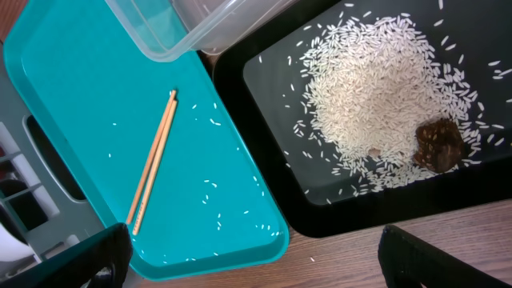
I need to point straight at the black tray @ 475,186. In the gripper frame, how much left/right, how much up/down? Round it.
Right by 18cm, down by 5cm
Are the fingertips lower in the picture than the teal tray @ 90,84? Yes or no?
Yes
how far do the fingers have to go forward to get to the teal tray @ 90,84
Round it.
About 27cm
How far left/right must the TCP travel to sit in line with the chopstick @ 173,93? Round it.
Left by 9cm
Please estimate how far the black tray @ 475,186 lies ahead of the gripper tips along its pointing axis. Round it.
About 10cm
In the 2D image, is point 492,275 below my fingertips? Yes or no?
Yes
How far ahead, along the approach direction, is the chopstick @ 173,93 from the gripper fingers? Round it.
About 22cm
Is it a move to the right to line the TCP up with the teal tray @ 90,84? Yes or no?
No
